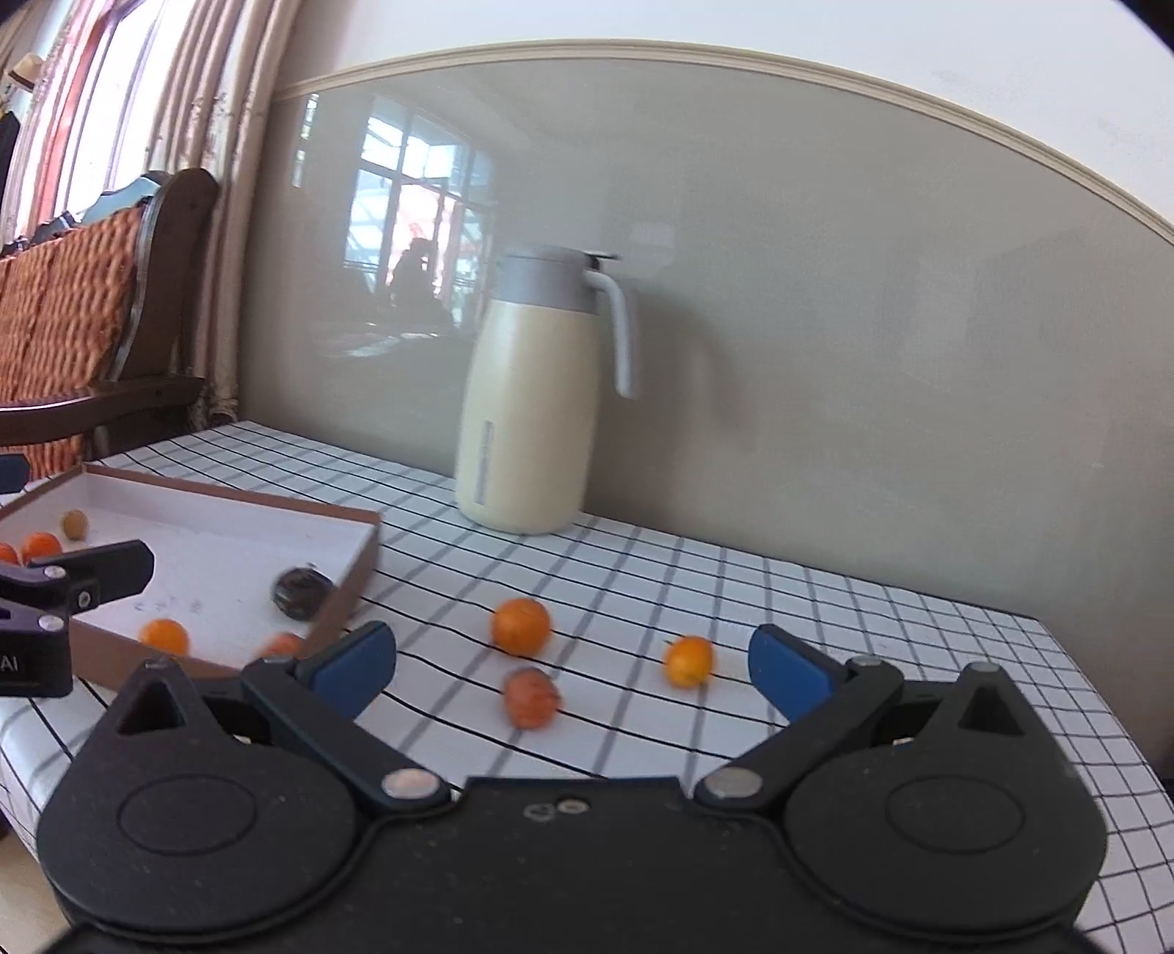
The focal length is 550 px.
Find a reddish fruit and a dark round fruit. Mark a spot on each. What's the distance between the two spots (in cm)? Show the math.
Reddish fruit: at (533, 698), depth ≈ 27.5 cm
Dark round fruit: at (299, 589), depth ≈ 32.5 cm
Offset in the image plane ≈ 16.5 cm
Depth offset = 32.5 − 27.5 = 5.0 cm
Straight-line distance = √(offset in the image plane² + depth offset²) = √(16.5² + 5.0²) = 17.2 cm
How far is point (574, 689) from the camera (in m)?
0.324
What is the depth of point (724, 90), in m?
0.475
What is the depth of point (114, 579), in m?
0.131
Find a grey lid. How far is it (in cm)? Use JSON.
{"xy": [544, 280], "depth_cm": 46.5}
